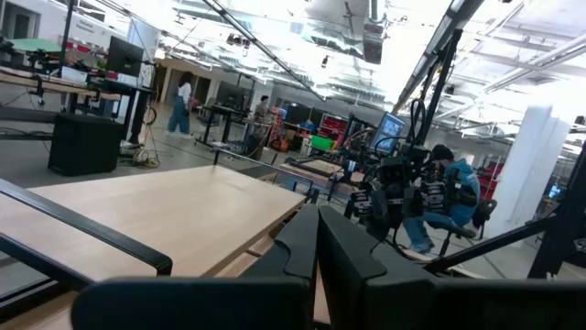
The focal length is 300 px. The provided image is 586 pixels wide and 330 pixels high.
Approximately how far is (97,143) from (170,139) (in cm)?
145.3

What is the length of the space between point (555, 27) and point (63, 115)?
4.46m

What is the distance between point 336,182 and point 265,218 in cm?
149.3

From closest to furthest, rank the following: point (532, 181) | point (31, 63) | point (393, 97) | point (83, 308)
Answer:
point (83, 308), point (31, 63), point (532, 181), point (393, 97)

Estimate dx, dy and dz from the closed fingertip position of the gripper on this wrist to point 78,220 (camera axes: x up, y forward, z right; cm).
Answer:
(-1.3, 6.6, -14.0)

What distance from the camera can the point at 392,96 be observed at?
4.25 meters

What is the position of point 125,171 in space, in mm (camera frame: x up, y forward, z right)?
(-44, 3125, -1793)

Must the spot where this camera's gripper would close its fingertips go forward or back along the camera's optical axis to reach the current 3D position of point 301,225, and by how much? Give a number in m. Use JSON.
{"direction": "back", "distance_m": 0.025}

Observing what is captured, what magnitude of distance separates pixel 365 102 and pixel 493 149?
1942 mm

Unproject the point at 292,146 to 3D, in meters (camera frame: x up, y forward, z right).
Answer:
(0.313, 4.336, -0.037)

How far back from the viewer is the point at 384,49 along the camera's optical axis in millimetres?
4027

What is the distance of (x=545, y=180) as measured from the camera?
11.652 ft

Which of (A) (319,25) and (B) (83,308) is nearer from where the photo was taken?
(B) (83,308)

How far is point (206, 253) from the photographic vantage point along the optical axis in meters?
0.25

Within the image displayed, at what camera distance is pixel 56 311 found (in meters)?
0.32

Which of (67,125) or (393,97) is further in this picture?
(393,97)

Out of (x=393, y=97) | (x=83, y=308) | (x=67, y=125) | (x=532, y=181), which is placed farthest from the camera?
(x=393, y=97)

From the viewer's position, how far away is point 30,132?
2.71 meters

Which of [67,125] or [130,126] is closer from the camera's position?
[67,125]

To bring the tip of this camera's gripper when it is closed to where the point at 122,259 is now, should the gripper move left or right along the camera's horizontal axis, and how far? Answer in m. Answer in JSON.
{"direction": "left", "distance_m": 0.132}

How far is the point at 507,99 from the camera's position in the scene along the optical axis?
3.95m

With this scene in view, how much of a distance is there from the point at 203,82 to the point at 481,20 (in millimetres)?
3478

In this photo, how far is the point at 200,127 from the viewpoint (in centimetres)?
437.0

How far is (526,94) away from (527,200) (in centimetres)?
140.2

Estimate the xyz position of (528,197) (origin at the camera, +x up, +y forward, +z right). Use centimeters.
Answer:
(-36.4, 358.6, 285.6)

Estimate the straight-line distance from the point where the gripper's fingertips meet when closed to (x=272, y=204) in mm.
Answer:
338

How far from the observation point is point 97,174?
9.385 ft
